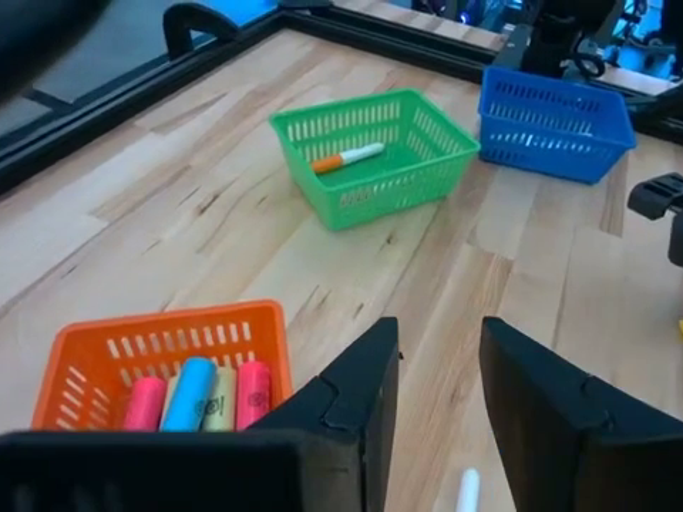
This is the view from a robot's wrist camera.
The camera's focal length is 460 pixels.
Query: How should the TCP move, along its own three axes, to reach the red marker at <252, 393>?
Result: 9.4 cm left; 10.4 cm down; 12.3 cm forward.
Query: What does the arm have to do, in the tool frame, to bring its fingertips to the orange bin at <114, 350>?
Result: 16.6 cm left; 7.6 cm down; 12.1 cm forward.
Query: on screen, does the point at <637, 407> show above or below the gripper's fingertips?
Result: Below.
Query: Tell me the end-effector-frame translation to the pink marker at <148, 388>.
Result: 15.1 cm left; 9.9 cm down; 11.9 cm forward.
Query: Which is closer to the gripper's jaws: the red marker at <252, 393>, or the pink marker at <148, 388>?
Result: The red marker.
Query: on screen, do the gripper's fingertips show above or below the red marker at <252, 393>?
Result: Above.
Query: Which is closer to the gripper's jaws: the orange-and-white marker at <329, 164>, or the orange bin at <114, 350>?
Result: The orange bin.
